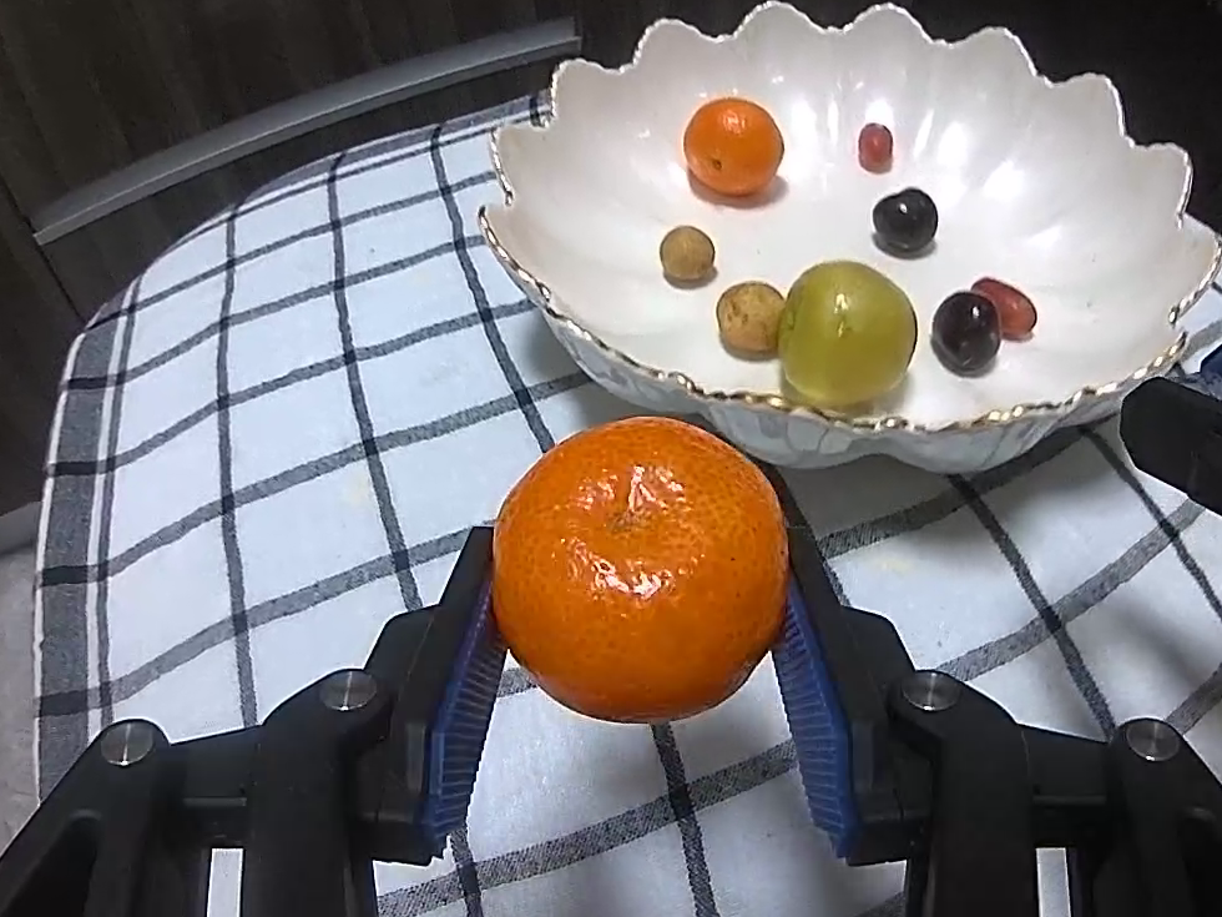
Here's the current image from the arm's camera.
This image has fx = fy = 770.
front-most of the checked cloth, the round orange mandarin: round orange mandarin
width (the round orange mandarin) (m): 0.041
